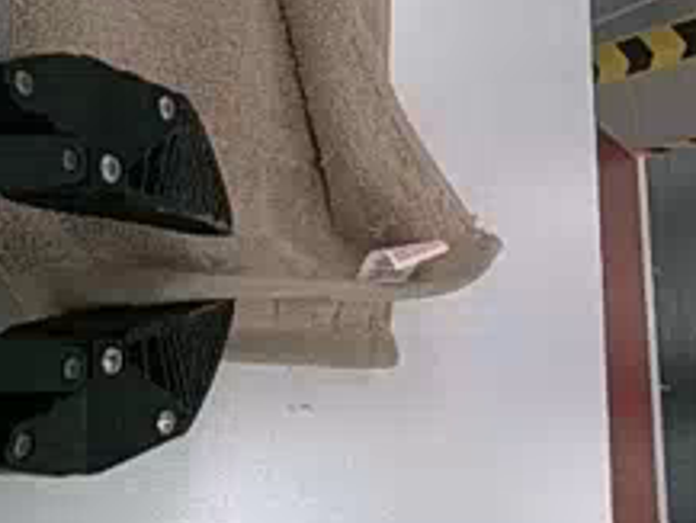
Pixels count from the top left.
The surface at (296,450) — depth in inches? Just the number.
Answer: 10.1
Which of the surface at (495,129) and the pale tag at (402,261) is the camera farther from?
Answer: surface at (495,129)
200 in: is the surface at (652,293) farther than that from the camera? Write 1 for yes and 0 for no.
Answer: 0
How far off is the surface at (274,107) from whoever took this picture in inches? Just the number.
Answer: 10.0
